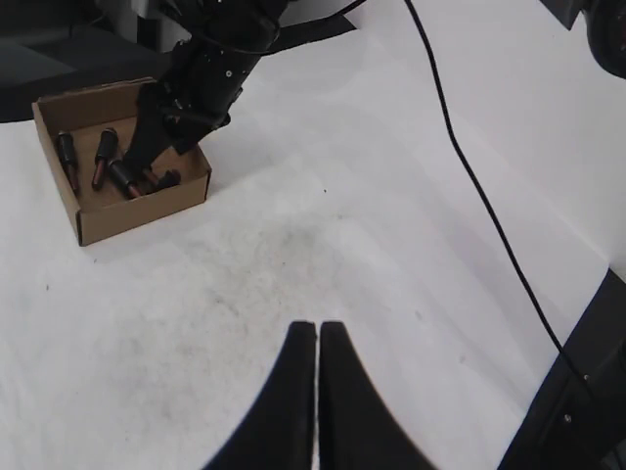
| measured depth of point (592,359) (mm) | 522 |
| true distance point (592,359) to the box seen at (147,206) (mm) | 490 |
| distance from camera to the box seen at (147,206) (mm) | 468 |
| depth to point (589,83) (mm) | 591 |
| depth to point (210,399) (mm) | 391 |
